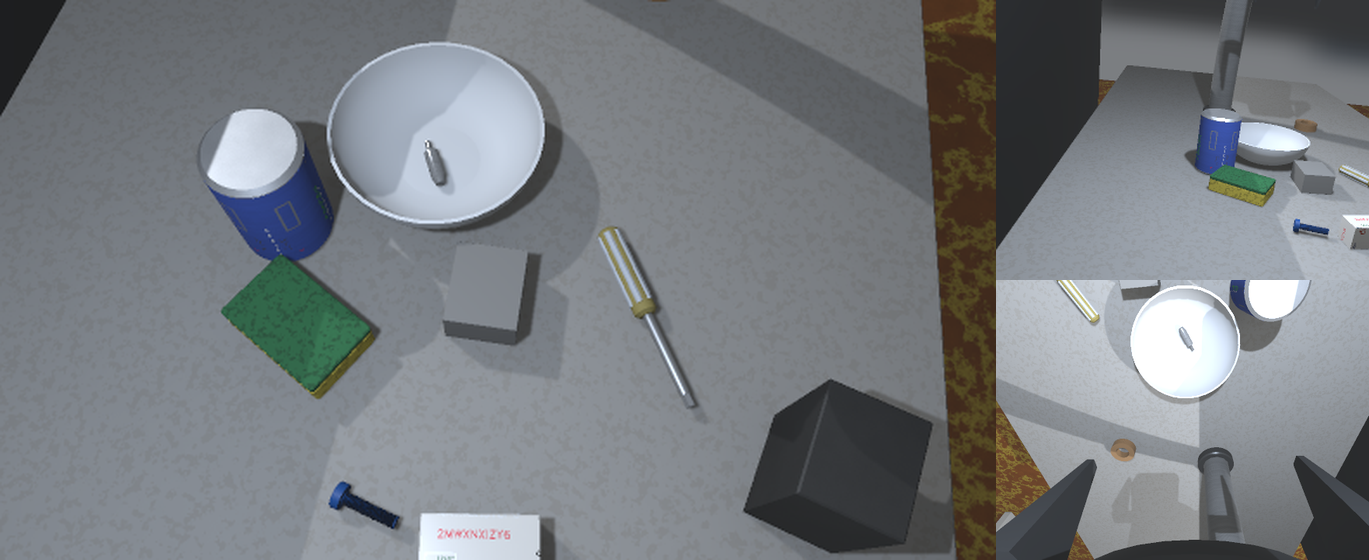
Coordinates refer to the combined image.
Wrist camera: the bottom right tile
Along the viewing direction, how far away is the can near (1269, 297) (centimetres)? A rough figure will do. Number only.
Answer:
23
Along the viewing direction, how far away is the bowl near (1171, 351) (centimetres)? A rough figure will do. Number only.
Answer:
38
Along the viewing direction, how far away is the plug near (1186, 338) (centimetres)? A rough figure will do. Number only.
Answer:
35
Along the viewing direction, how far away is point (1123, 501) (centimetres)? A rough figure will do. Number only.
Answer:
64
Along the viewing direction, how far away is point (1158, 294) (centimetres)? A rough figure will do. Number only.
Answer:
29
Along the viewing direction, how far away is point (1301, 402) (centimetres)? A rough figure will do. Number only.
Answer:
43
